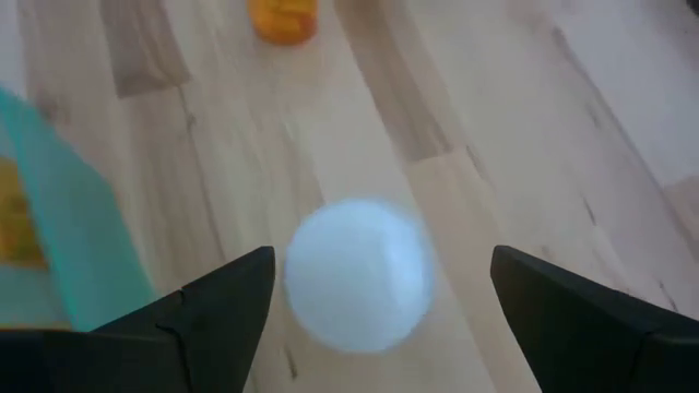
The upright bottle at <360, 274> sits 10 cm from the camera.
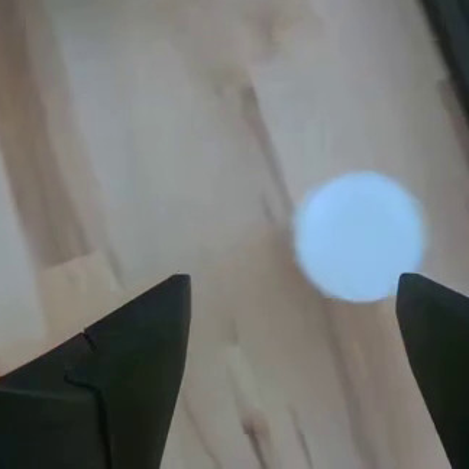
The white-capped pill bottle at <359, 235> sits 16 cm from the camera.
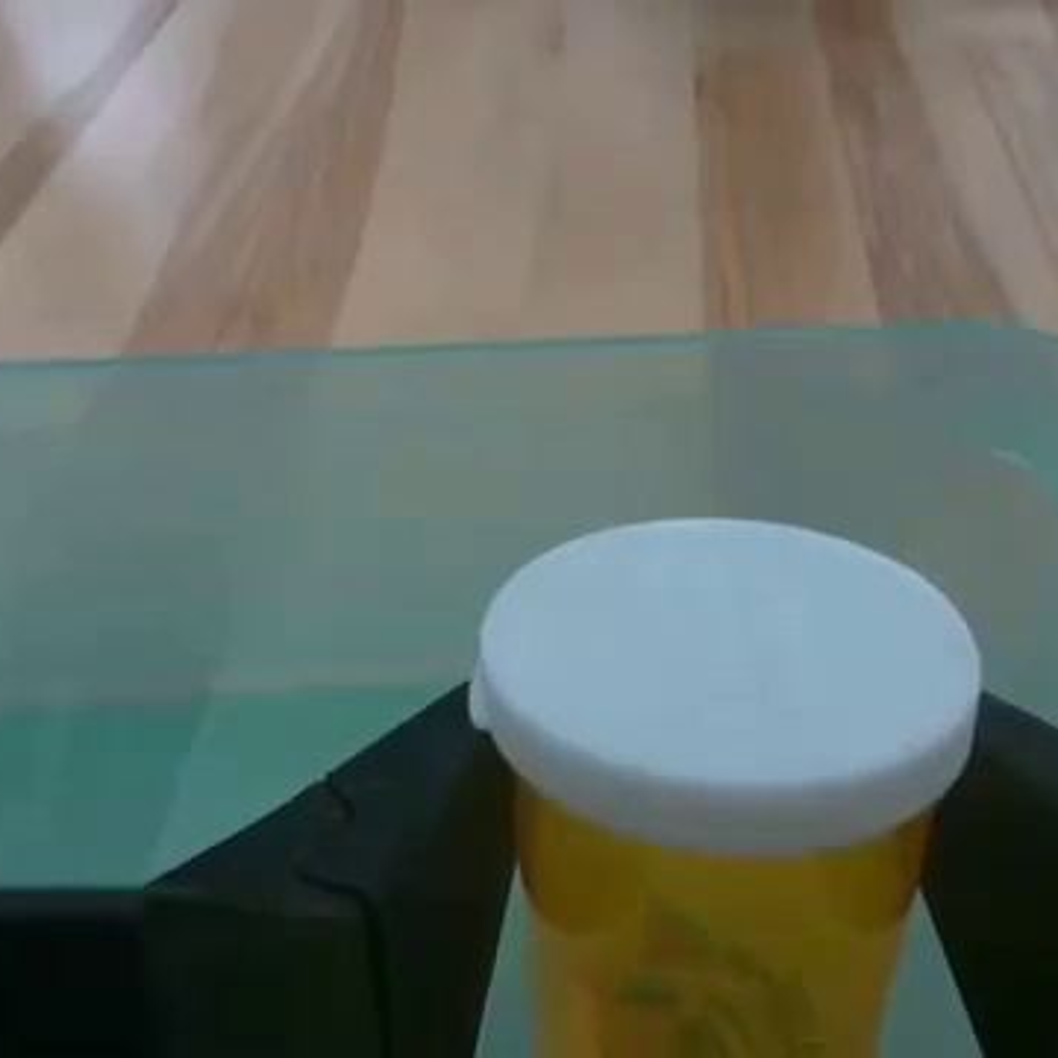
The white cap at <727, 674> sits 8 cm from the camera.
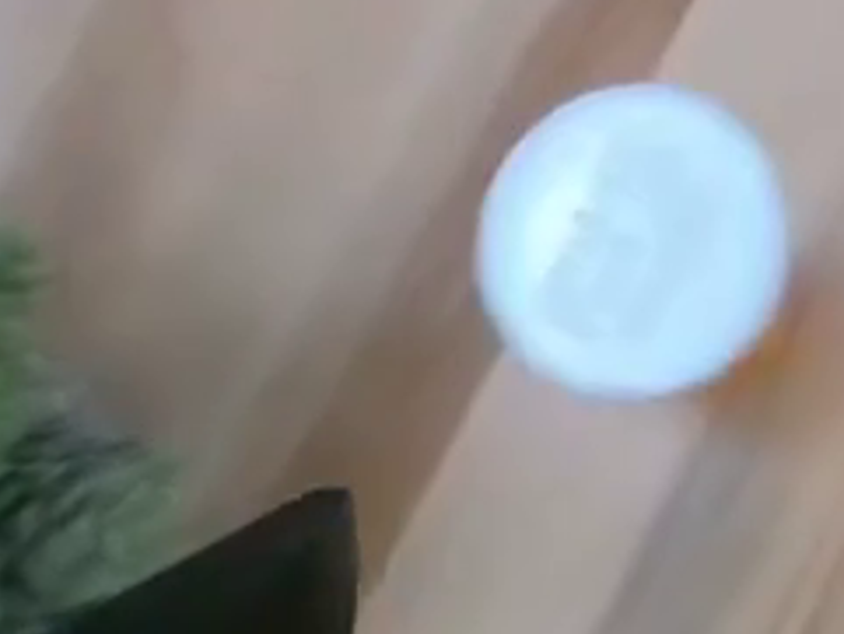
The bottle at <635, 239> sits 17 cm from the camera.
